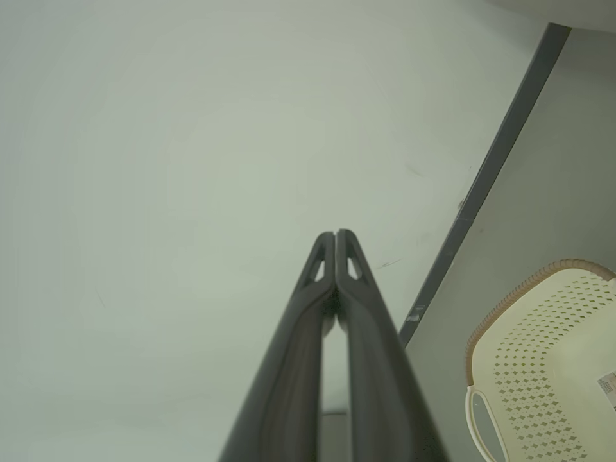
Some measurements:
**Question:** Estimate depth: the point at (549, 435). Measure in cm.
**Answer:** Roughly 43 cm.

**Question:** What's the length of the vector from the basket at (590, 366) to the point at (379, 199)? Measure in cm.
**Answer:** Roughly 42 cm.

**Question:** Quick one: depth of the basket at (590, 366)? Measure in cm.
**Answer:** Roughly 42 cm.

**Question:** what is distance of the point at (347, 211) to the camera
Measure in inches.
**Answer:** Roughly 25 in.

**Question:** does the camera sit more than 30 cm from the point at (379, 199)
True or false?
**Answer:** True.

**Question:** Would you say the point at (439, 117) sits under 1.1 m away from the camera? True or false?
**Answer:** True.

